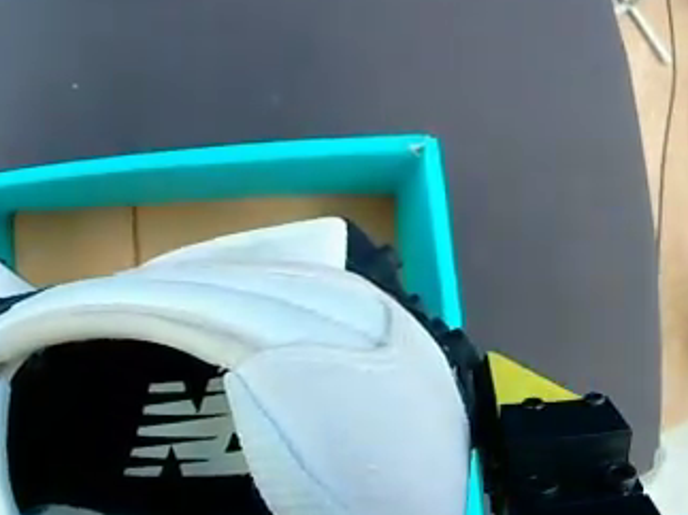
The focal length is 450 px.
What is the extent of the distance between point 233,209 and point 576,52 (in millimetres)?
328

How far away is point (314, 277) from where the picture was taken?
0.094m

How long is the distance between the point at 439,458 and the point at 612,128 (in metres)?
0.377

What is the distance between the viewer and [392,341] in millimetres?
86

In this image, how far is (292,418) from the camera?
0.236 ft

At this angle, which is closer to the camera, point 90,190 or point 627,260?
point 90,190

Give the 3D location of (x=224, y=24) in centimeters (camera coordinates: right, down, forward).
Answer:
(-11.1, -18.9, 33.8)

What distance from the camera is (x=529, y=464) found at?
0.242 feet

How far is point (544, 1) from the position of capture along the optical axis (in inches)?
13.20

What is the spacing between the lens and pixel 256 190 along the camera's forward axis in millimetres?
303

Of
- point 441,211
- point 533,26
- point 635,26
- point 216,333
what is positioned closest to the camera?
point 216,333

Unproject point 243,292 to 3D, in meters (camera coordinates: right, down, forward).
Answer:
(-0.019, 0.007, 0.085)

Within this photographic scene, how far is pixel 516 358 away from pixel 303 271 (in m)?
0.307

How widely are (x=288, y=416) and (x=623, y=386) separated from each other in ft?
1.301

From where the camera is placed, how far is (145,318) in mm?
81

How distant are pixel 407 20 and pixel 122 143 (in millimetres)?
265

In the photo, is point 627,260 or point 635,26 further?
point 635,26

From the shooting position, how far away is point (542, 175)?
343mm

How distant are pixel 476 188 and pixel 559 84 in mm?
125

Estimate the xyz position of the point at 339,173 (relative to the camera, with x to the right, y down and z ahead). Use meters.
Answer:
(-0.003, -0.047, 0.250)

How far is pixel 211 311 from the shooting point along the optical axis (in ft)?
0.267

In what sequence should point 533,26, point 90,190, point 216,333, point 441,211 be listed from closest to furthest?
1. point 216,333
2. point 441,211
3. point 90,190
4. point 533,26

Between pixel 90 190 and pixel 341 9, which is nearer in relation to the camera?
pixel 90 190
